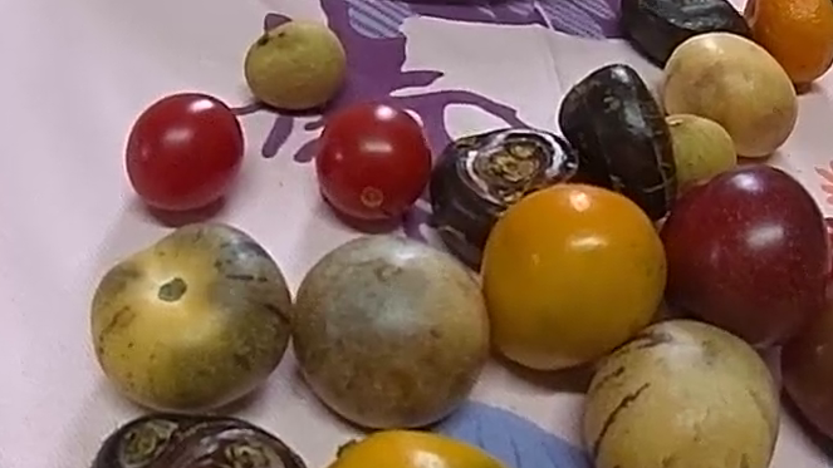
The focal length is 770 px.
What's the yellow tomato near [577, 260]'s width in millimeters? A rough figure will do.
Roughly 38 mm.
What's the camera's distance to the dark wrinkled fruit near [620, 134] in millimeters? A rough figure will do.
Roughly 182 mm.
distance the dark wrinkled fruit near [620, 134] and the yellow tomato near [577, 260]
In millimeters, please. A rough figure will do.
Roughly 51 mm.
